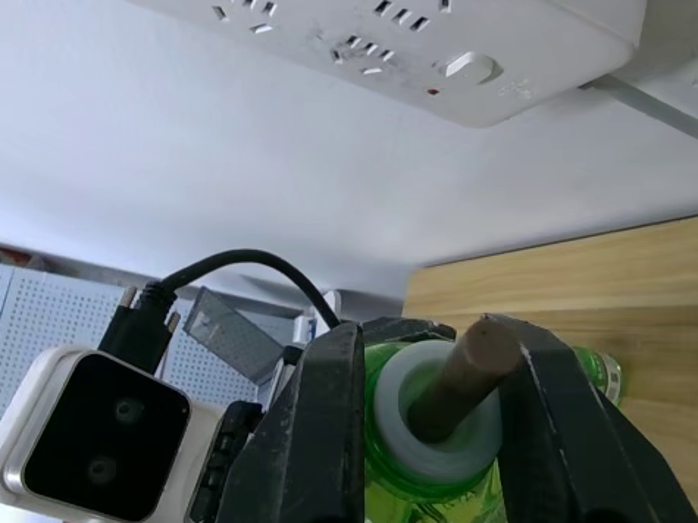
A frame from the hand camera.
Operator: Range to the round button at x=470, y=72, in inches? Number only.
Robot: 7.7
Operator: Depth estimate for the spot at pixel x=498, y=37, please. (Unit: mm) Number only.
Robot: 173
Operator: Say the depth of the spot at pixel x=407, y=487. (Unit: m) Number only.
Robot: 0.086
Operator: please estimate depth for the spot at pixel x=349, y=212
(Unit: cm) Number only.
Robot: 56.1
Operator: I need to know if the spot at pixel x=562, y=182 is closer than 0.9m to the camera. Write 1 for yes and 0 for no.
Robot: 1
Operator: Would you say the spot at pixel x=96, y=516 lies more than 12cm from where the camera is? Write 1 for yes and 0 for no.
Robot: 1
